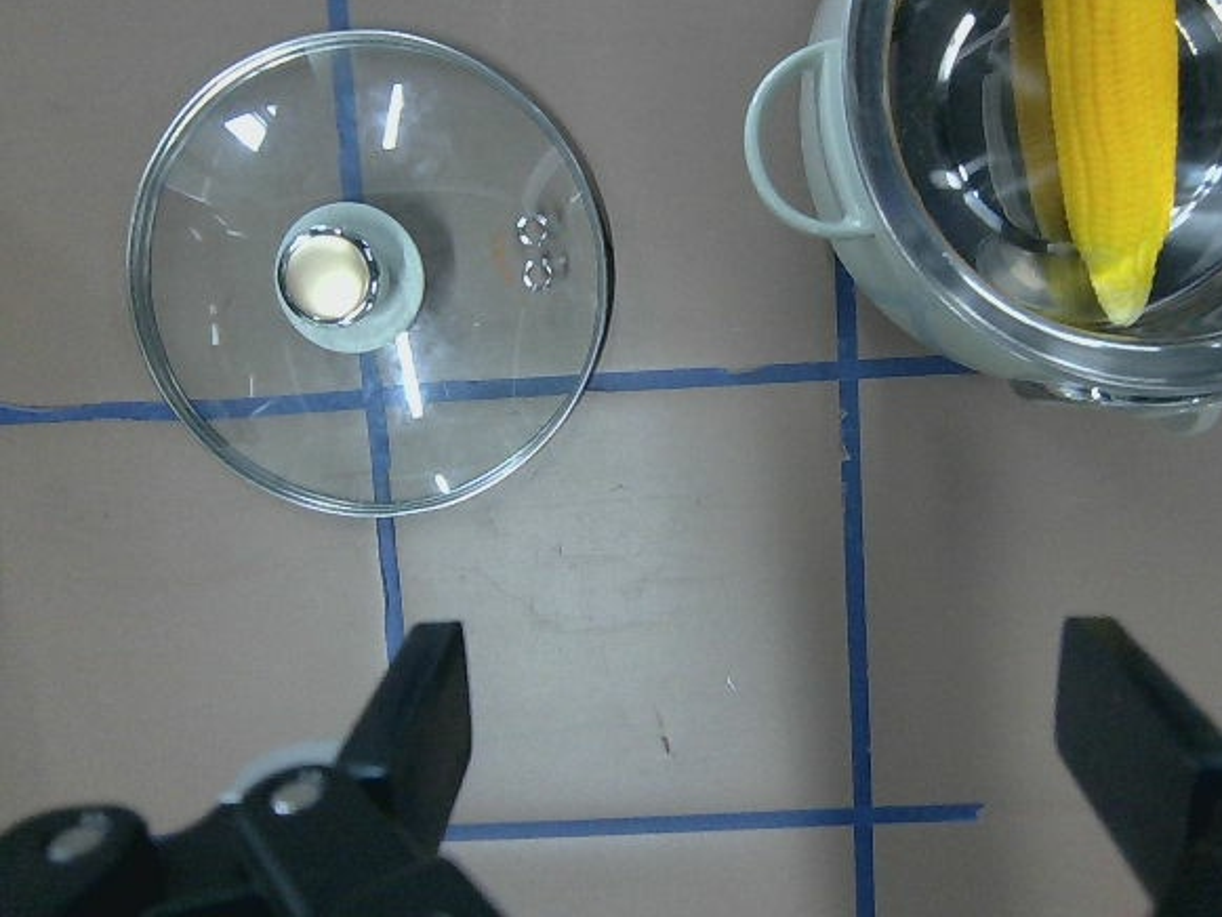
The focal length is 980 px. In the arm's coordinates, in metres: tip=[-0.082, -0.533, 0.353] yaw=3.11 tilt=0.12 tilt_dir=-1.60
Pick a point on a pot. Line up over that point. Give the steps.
Pot: at (886, 217)
Where the gripper would land: (729, 425)
Error right in the image ≈ 0.054 m
Error up in the image ≈ 0.088 m
Image right, in the arm's axes = (cos(yaw), sin(yaw)) = (cos(3.11), sin(3.11)) = (-1.000, 0.032)
Image up, in the arm's axes = (-sin(yaw), cos(yaw)) = (-0.032, -1.000)
Move = error right × image right + error up × image up = 0.054 × (-1.000, 0.032) + 0.088 × (-0.032, -1.000) = (-0.057, -0.086) m
New position = tip + move = (-0.082, -0.533) + (-0.057, -0.086) = (-0.139, -0.619) m
Length of the move = √((-0.057)² + (-0.086)²) = 0.103 m
Lined up before moving (within 0.02 m)? 0.103 ≥ 0.02, so no
